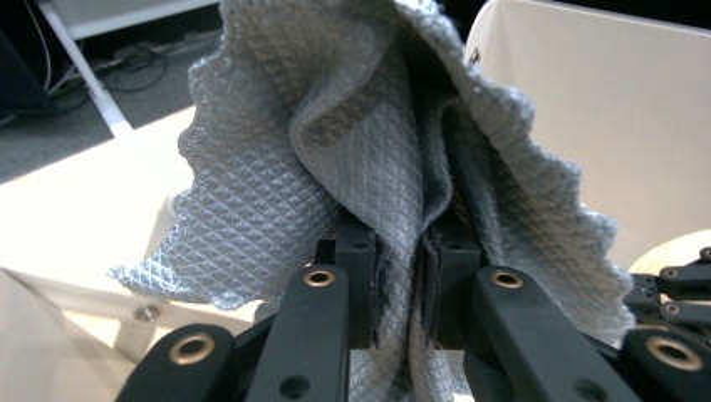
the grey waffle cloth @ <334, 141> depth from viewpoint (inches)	3.3
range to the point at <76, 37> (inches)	52.7
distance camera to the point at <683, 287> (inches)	8.0
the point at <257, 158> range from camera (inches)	3.5
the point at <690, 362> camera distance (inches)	2.2
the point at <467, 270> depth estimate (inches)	3.0
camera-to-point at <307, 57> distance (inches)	3.1
